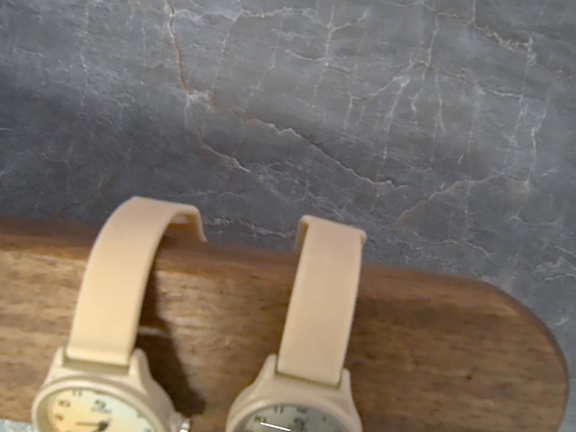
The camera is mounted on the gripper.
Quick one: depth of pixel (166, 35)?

19 centimeters, roughly.

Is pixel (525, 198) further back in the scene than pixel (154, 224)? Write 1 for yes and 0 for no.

1

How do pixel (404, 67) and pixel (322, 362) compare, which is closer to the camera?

Looks like pixel (322, 362).

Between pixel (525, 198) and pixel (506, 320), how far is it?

They're about 11 centimeters apart.

